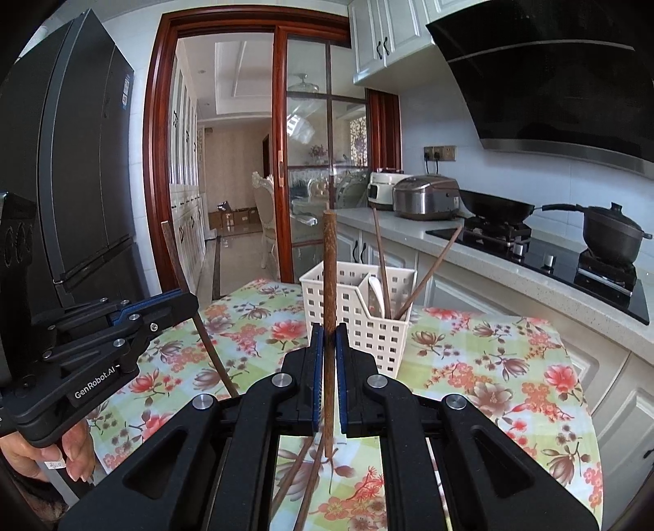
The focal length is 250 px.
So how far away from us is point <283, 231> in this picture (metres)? 1.527 metres.
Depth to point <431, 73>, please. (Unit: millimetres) 969 millimetres.
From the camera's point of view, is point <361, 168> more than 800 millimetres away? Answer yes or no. Yes.
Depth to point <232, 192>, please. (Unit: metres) 5.450 metres.
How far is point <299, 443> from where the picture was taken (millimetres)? 246 millimetres.
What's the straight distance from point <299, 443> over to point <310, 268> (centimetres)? 150.7 centimetres.
